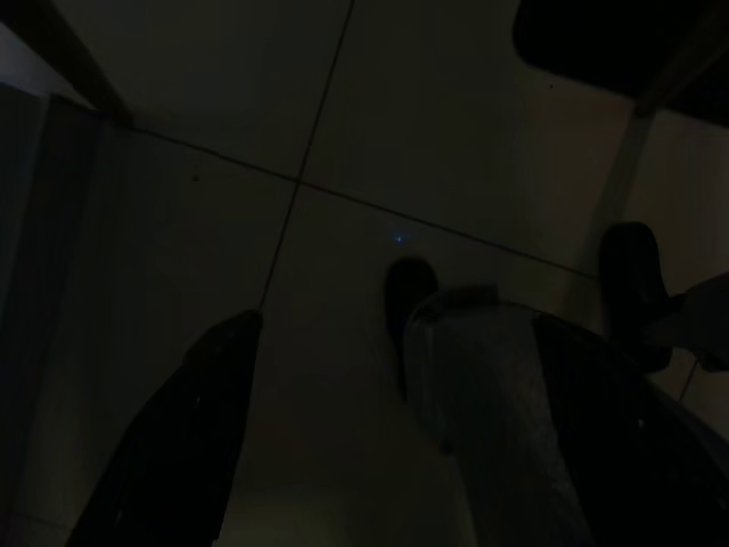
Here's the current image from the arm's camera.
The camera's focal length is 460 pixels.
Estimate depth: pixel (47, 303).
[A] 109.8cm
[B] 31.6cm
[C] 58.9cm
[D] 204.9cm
[C]
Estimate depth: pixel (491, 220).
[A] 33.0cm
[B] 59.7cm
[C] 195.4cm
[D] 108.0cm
[B]
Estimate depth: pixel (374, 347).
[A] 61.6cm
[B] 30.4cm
[A]
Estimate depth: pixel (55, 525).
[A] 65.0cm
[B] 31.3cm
[A]
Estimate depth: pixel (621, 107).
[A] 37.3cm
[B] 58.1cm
[B]
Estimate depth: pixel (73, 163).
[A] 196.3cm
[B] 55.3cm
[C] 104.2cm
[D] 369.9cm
[B]
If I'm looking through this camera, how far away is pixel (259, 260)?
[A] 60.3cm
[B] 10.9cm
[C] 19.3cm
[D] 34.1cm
[A]
